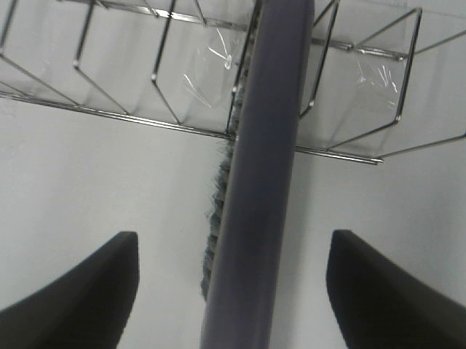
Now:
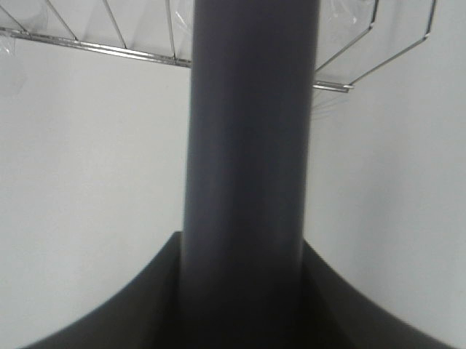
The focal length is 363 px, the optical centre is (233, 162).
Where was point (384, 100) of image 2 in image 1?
[419, 175]
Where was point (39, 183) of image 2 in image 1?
[30, 254]
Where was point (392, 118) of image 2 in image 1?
[428, 197]
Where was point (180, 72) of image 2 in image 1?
[185, 138]
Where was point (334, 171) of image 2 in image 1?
hidden
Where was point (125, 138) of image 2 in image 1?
[122, 209]
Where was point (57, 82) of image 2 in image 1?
[55, 148]
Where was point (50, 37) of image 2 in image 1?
[51, 102]
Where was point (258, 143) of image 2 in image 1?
moved
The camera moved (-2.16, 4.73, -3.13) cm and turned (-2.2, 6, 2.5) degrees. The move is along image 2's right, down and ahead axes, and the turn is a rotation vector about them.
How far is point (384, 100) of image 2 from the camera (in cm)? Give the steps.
Match in image 1: (419, 175)
Lens distortion: small
Without the rotation = (419, 175) rotated by (2.2, -6, -2.5) degrees = (373, 154)
Disparity in y = 154 - 100 = 54 px
Pixels from centre = 154 - 162 = -8 px
Depth = (focal length * move down - pixels from centre * move ahead) / disparity = (363 * 4.73 - (-8) * (-3.13)) / 54 = (1716.99 - 25.04) / 54 = 1691.95 / 54 = 31.3 cm
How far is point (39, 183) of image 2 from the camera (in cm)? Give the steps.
Match in image 1: (30, 254)
Lens distortion: small
Without the rotation = (30, 254) rotated by (2.2, -6, -2.5) degrees = (-17, 255)
Disparity in y = 255 - 183 = 72 px
Pixels from centre = 255 - 162 = 93 px
Depth = (focal length * move down - pixels from centre * move ahead) / disparity = (363 * 4.73 - 93 * (-3.13)) / 72 = (1716.99 - (-291.09)) / 72 = 2008.08 / 72 = 27.9 cm
